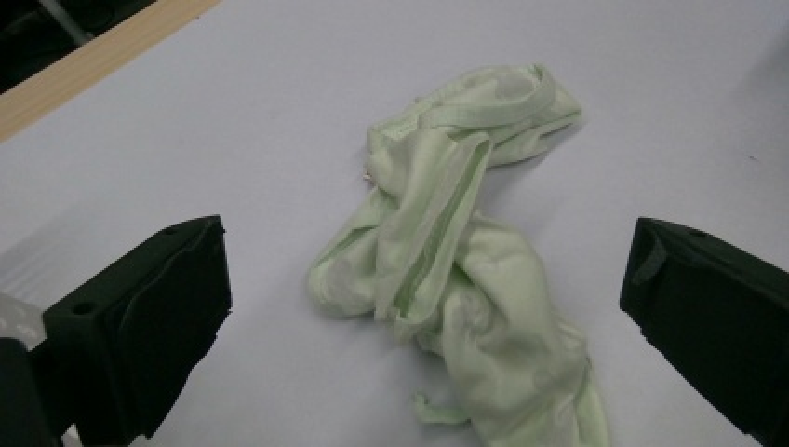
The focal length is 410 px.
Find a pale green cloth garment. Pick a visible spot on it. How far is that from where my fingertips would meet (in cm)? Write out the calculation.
Where the fingertips would meet: at (429, 250), depth ≈ 11.4 cm
Pale green cloth garment: at (423, 265), depth ≈ 16.3 cm
Ahead = object depth - fingertip depth = 16.3 - 11.4 = 4.9 cm
Right of the fingertips ≈ 0.2 cm
Down from the fingertips ≈ 0.9 cm
Distance = sqrt(ahead^2 + right^2 + down^2) = sqrt(4.9^2 + 0.2^2 + 0.9^2) = 5.0 cm
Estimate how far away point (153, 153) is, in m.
0.264
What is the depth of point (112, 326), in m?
0.059
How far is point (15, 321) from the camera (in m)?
0.188
